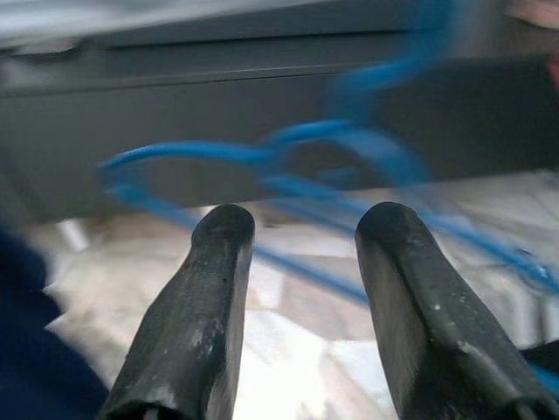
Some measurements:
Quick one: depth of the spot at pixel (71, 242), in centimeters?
It's about 92.8cm away.
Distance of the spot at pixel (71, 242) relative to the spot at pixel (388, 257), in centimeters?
Approximately 103.2cm.
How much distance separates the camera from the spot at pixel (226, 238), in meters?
Maybe 0.078m.
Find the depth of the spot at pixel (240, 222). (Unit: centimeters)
I'd estimate 9.0cm.
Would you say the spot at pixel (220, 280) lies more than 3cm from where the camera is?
yes
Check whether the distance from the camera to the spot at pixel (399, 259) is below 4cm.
no
